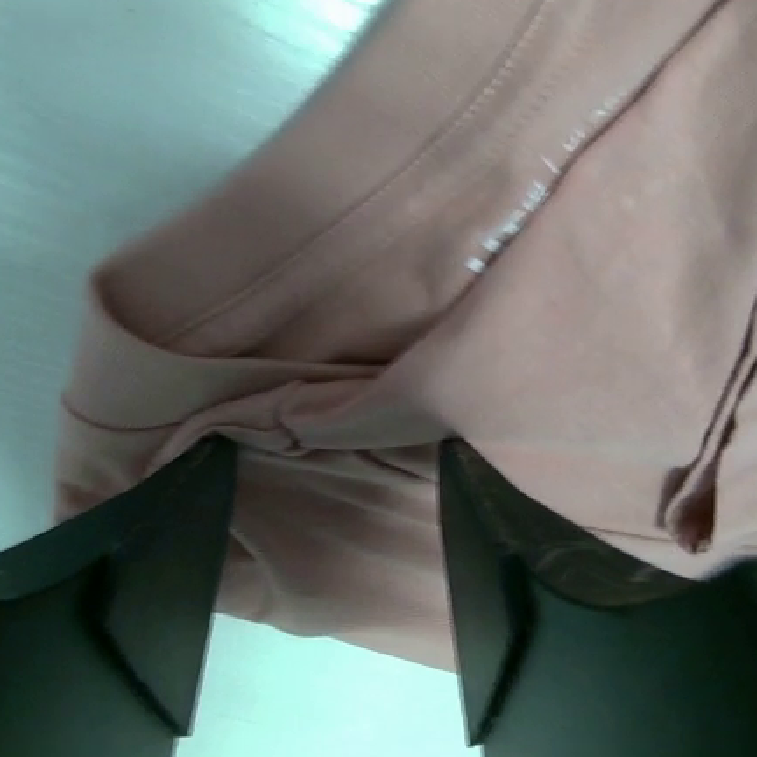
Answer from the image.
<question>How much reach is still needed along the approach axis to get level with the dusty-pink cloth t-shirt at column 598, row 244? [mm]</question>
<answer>31 mm</answer>
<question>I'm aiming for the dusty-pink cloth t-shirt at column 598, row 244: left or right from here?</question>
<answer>right</answer>
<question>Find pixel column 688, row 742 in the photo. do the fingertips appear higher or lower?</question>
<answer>higher</answer>
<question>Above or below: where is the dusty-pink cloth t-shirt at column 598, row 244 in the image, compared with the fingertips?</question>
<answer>above</answer>
